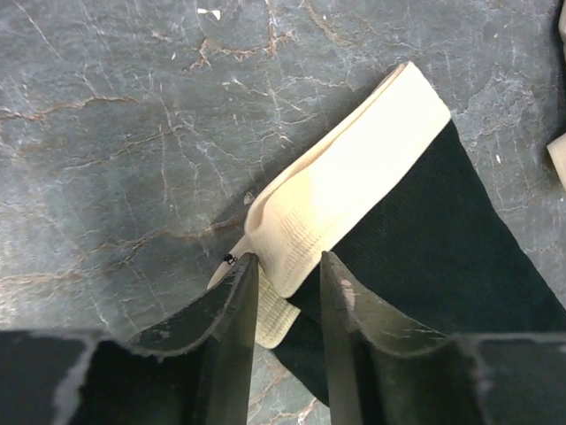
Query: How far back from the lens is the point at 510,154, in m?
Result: 0.240
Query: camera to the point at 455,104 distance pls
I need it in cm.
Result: 21.5
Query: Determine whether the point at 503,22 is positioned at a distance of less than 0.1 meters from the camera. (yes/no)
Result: no
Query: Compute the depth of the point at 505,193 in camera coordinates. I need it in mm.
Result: 239
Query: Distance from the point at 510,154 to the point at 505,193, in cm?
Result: 2.5
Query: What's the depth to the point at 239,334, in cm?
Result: 9.9
